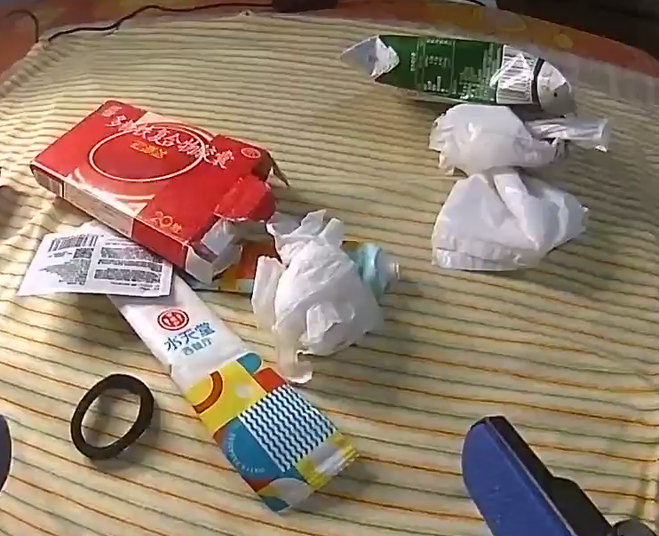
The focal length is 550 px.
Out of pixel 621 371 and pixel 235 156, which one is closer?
pixel 621 371

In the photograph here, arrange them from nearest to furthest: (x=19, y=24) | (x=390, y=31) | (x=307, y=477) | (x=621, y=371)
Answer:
1. (x=307, y=477)
2. (x=621, y=371)
3. (x=390, y=31)
4. (x=19, y=24)

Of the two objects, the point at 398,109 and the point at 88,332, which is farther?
the point at 398,109

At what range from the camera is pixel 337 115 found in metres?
0.385

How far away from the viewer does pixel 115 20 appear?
0.494 metres

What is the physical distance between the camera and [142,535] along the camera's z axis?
7.81 inches

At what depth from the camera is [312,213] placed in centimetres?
28.5

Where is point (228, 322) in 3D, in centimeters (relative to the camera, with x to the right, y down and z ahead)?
(-4.9, 2.7, 26.5)

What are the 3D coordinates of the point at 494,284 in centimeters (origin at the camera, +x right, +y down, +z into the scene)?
(9.0, 0.9, 29.0)

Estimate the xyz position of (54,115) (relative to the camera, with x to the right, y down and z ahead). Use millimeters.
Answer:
(-217, -124, 385)

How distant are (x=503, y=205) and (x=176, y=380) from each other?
0.200 metres

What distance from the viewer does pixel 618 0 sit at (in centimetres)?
146.0

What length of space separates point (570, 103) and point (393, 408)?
0.197m

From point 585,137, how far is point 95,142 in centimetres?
29.8

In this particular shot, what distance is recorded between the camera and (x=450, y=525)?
20.8cm

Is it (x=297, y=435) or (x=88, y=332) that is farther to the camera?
(x=88, y=332)

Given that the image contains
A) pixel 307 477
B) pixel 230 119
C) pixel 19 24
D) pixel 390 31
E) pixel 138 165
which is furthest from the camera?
pixel 19 24

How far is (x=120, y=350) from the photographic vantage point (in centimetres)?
25.4

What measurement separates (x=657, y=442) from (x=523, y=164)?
169 mm

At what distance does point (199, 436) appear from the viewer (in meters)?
0.229

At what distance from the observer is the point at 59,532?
19.5 cm

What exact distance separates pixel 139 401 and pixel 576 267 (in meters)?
0.248

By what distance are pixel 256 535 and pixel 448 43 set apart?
0.283 meters
